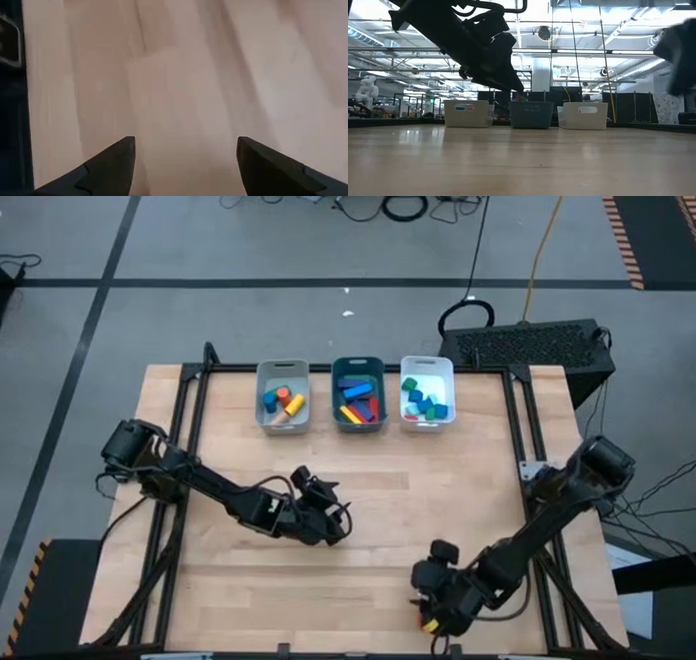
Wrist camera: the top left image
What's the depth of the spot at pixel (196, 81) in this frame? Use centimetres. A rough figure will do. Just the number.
17

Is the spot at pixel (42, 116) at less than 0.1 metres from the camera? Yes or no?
No.

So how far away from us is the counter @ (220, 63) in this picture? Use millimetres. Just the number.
176

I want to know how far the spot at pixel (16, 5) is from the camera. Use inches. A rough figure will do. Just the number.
9

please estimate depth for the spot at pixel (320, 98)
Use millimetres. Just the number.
159

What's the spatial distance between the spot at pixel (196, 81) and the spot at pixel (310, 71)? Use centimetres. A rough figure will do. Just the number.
8

